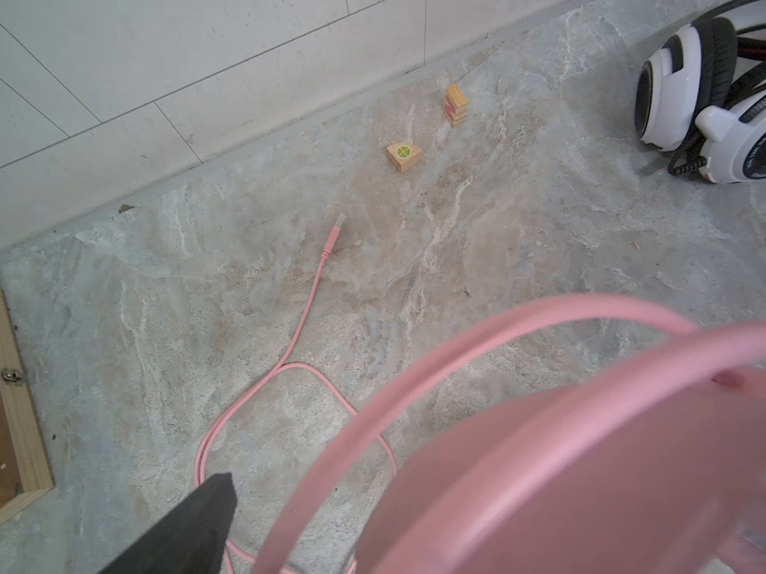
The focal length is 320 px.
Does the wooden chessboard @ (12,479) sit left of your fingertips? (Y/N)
Y
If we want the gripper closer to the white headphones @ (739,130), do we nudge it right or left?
right
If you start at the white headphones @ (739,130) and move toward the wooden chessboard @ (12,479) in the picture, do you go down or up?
down
